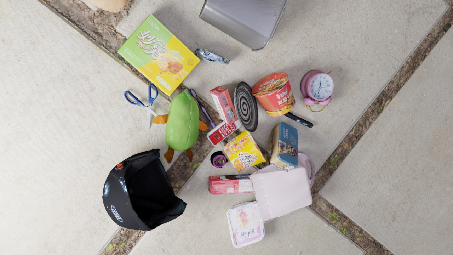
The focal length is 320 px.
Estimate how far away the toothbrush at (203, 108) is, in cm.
114.4
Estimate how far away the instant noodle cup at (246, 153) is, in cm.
115.9
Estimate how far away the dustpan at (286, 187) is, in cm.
126.9
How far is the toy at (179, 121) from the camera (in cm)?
108.3
